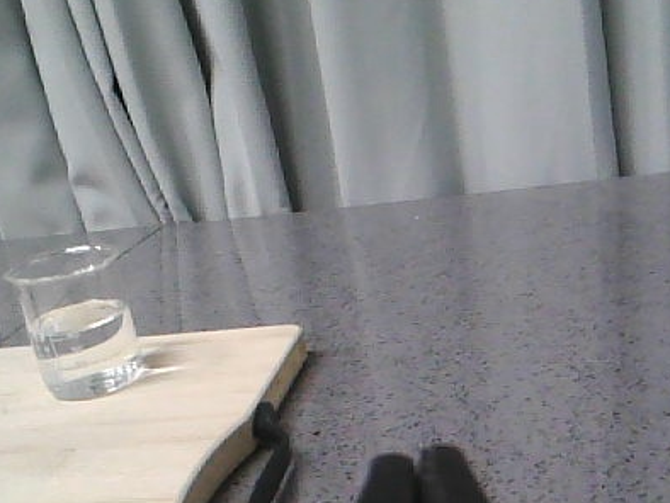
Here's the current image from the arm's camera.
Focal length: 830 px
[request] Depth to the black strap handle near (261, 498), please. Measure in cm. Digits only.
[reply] 29.1
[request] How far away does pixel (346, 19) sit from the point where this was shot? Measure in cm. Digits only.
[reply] 70.1
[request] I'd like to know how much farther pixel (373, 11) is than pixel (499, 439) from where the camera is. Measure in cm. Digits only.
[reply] 38.0
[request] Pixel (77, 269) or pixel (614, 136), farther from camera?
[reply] pixel (614, 136)
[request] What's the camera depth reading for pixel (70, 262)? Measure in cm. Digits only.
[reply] 40.2
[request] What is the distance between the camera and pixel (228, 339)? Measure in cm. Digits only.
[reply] 42.8
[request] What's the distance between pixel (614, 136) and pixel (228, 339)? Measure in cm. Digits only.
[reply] 42.8
